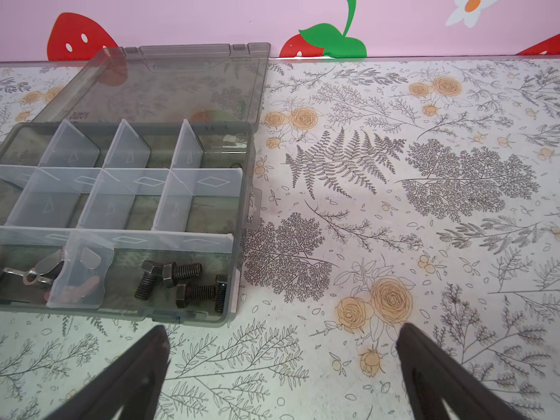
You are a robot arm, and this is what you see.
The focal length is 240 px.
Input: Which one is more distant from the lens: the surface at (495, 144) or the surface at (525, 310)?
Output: surface at (495, 144)
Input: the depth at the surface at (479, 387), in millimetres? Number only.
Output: 64
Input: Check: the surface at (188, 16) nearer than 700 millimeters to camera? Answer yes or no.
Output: yes
